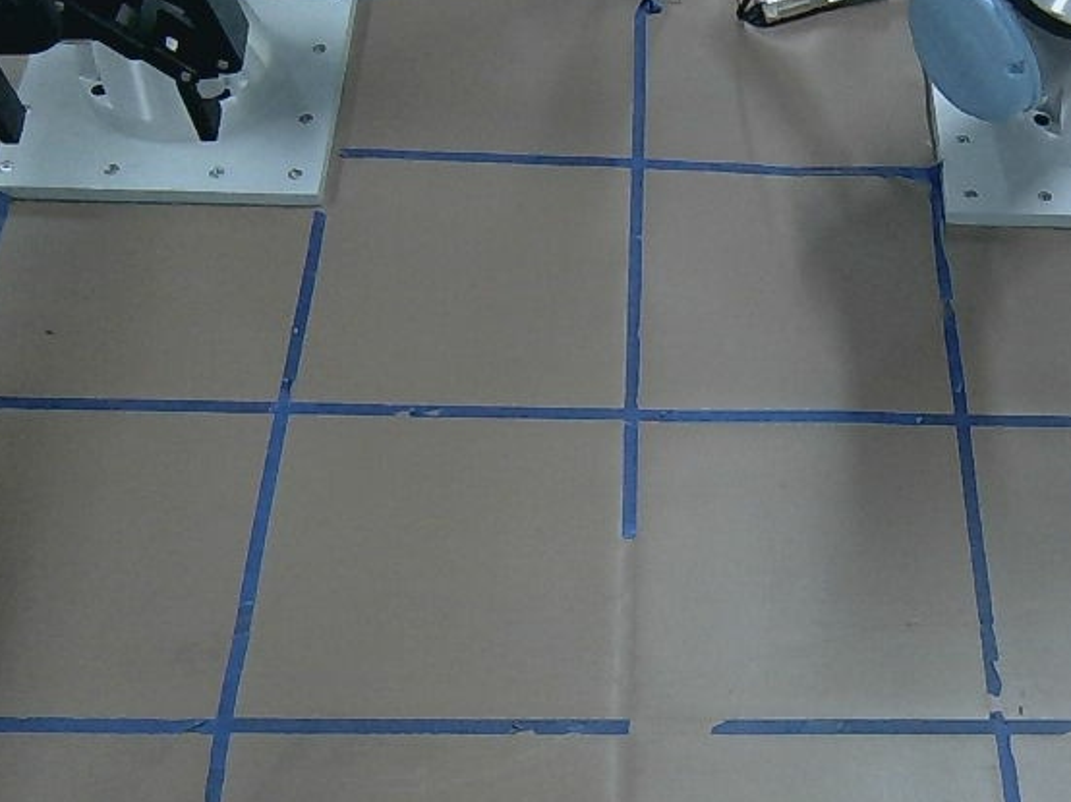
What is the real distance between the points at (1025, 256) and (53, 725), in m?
0.768
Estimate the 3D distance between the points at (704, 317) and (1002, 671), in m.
0.350
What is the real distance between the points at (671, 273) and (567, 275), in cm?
8.0
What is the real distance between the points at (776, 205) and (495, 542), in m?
0.372
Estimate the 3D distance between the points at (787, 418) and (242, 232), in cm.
44.8
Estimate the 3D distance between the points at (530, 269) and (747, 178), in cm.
19.7
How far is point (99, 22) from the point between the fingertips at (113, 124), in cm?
8.3
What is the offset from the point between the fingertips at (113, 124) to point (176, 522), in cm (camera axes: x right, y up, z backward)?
-8.6, -18.5, -28.1
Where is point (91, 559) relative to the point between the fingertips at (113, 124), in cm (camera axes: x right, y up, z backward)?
-13.7, -21.0, -26.7
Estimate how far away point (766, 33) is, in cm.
115.9
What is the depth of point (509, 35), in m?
1.159
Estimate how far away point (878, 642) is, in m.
0.890
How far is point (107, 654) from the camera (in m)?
0.861
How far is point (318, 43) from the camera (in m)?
1.124
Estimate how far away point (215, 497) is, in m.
0.917
